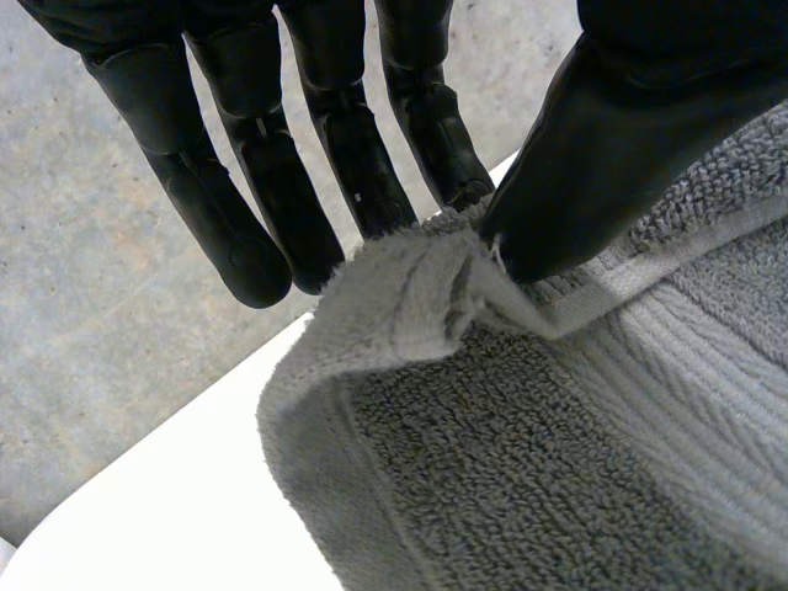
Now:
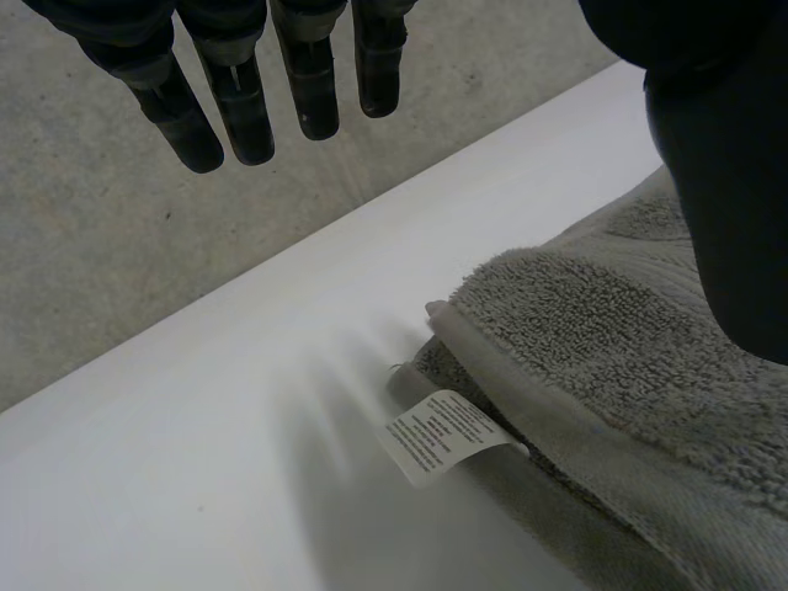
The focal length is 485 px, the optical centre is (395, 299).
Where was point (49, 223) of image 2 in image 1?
[134, 254]
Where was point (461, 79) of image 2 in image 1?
[540, 52]
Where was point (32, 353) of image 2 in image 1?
[125, 403]
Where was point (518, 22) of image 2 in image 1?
out of view
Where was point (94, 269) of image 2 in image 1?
[183, 300]
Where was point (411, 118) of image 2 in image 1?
[495, 99]
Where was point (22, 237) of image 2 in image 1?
[107, 272]
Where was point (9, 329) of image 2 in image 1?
[100, 377]
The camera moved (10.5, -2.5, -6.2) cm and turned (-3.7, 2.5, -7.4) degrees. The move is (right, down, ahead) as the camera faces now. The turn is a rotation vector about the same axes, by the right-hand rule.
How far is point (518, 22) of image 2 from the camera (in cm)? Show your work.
Match in image 1: out of view, so can't triangulate
Estimated depth ~ 64.1 cm
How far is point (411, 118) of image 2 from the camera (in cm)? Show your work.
Match in image 1: (495, 99)
Lens distortion: small
With the camera's turn undone = (495, 99) rotated by (3.7, -2.5, 7.4) degrees = (503, 77)
Shift in x = 503 - 411 = 92 px
Pixels from centre = 503 - 395 = 108 px
Depth = (focal length * move right - pixels from centre * move ahead) / shift = (485 * 10.5 - 108 * (-6.2)) / 92 = (5092.5 - (-669.6)) / 92 = 5762.1 / 92 = 62.6 cm
